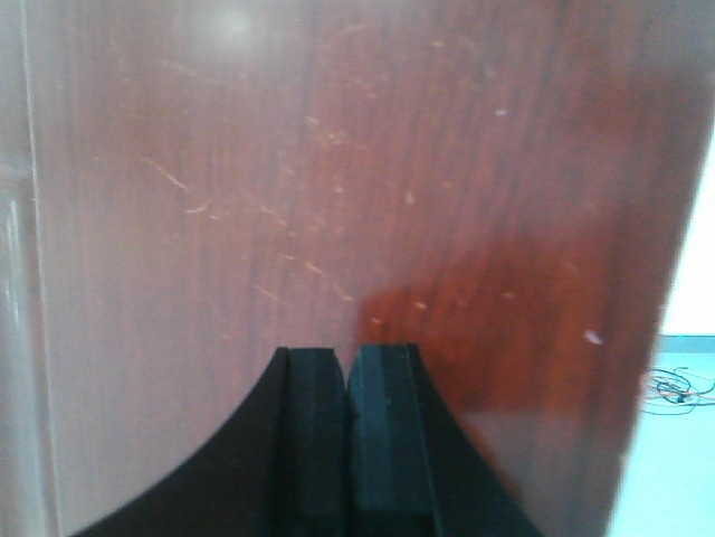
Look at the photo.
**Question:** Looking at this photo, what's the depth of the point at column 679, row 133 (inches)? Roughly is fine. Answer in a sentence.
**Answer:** The range from the camera to the point at column 679, row 133 is 4 inches.

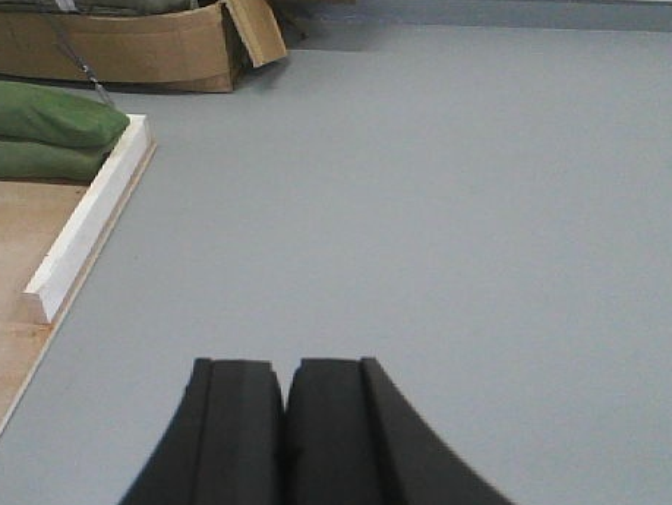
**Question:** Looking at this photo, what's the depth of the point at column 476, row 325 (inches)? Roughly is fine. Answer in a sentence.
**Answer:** The range from the camera to the point at column 476, row 325 is 55 inches.

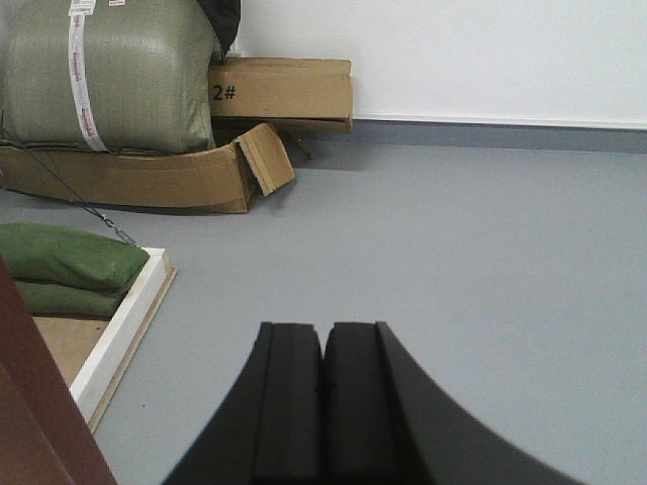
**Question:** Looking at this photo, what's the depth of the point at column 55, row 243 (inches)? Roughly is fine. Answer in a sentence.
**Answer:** The range from the camera to the point at column 55, row 243 is 51 inches.

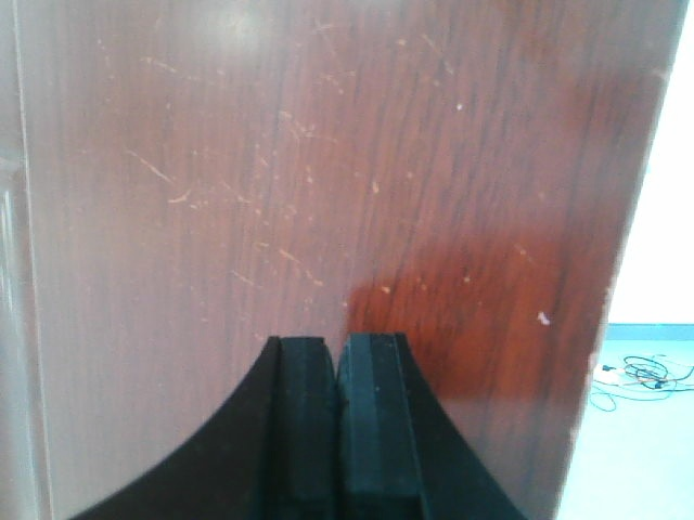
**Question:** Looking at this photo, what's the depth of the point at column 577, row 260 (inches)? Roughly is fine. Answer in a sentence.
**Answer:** The range from the camera to the point at column 577, row 260 is 4 inches.

